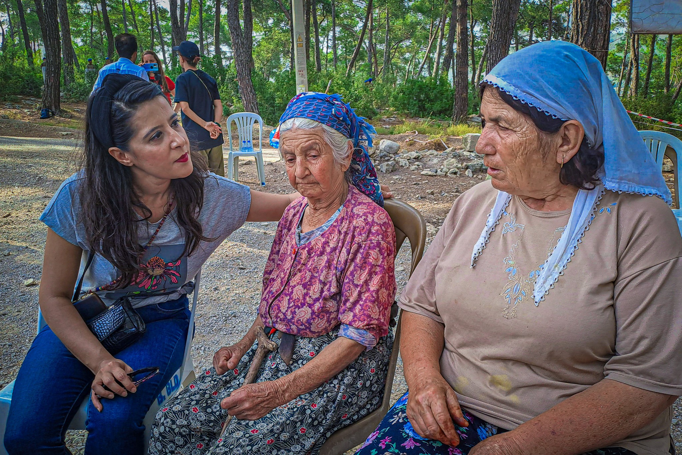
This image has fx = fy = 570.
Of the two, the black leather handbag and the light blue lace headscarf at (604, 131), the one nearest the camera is the light blue lace headscarf.
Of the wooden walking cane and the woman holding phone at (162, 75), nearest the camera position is the wooden walking cane.
